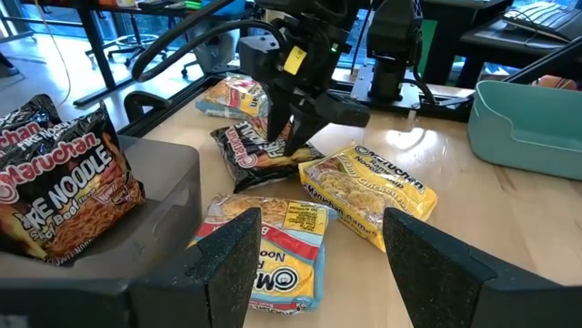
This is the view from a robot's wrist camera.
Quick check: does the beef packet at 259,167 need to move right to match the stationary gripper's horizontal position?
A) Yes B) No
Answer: A
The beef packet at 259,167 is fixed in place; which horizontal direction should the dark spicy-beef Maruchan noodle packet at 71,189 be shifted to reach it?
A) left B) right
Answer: B
